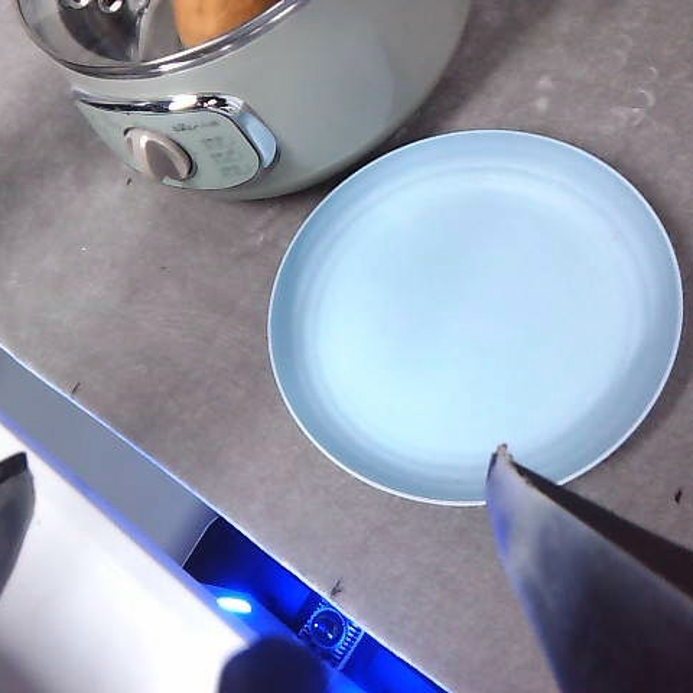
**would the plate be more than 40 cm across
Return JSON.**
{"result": false}

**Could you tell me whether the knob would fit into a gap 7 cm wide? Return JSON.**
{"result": true}

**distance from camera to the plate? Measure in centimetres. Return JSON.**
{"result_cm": 34.6}

